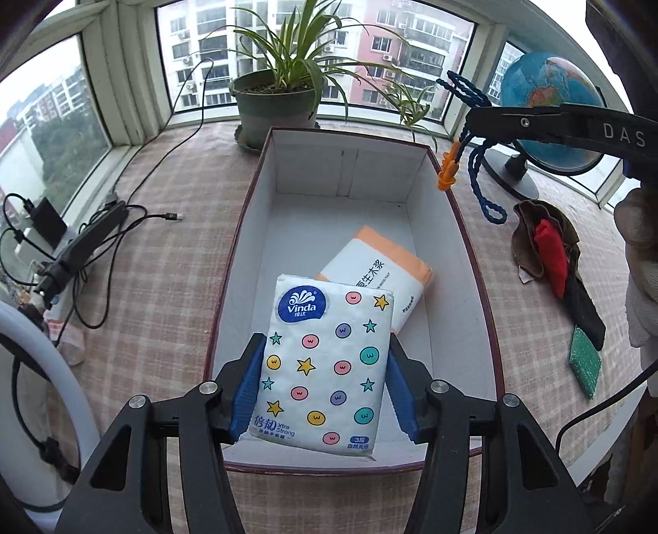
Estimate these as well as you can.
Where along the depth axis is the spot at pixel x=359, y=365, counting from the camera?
3.6 in.
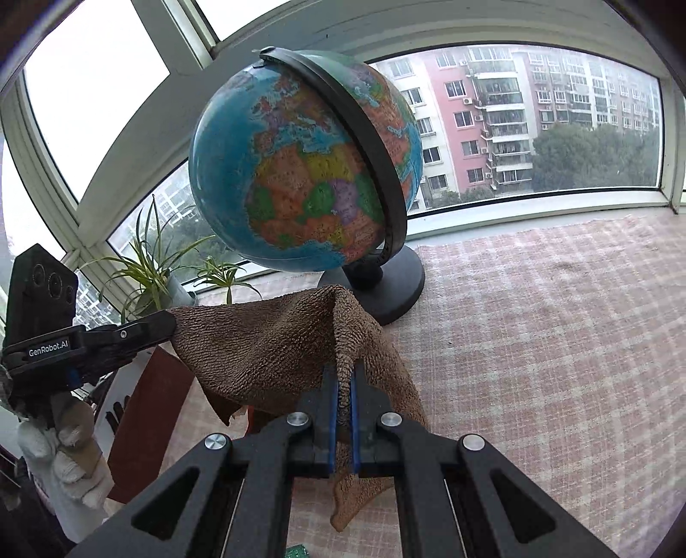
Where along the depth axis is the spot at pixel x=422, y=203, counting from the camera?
16.9 in.
